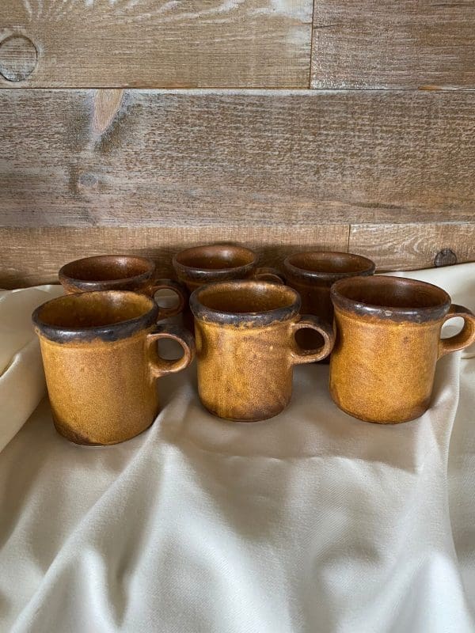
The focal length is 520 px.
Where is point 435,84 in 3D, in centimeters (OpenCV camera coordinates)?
(29, -34, 75)

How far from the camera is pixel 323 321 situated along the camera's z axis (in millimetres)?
589

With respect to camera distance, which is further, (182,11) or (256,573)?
(182,11)

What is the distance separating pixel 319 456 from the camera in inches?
20.9

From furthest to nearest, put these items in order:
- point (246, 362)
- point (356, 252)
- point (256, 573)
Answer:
point (356, 252) → point (246, 362) → point (256, 573)

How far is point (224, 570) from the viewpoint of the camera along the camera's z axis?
41 cm

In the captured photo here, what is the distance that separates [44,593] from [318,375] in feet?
1.41

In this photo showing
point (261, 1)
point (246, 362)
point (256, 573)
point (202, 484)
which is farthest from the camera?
point (261, 1)

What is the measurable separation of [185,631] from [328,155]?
65cm

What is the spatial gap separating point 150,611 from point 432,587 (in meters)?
0.22

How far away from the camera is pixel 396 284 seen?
0.65 meters

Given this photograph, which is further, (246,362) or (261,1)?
(261,1)

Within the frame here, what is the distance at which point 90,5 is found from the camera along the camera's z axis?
2.28ft

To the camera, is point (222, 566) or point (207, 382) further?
point (207, 382)

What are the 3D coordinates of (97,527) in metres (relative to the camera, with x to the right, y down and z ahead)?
(-0.12, 0.18, 0.43)

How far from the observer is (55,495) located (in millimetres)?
488

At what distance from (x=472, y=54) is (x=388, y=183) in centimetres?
21

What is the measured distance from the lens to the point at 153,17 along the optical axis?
0.71 metres

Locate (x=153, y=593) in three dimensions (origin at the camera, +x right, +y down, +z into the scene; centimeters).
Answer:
(-6, 21, 40)

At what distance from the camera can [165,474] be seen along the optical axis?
50 centimetres

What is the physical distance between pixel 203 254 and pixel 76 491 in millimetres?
409

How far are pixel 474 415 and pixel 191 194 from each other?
50 cm

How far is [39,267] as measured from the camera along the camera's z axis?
0.82 m
